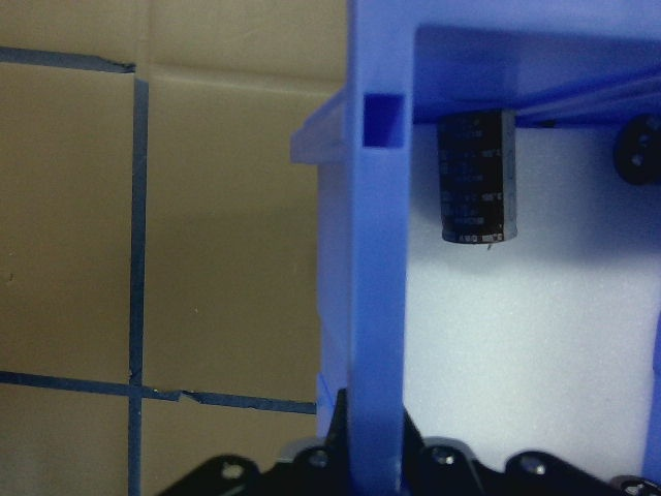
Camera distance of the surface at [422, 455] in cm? 11.5
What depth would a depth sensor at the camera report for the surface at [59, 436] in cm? 38.0
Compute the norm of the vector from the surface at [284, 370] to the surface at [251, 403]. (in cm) 3.8
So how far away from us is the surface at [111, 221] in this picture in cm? 34.9
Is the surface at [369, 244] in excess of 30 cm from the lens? No.
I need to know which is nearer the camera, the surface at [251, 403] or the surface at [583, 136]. surface at [583, 136]
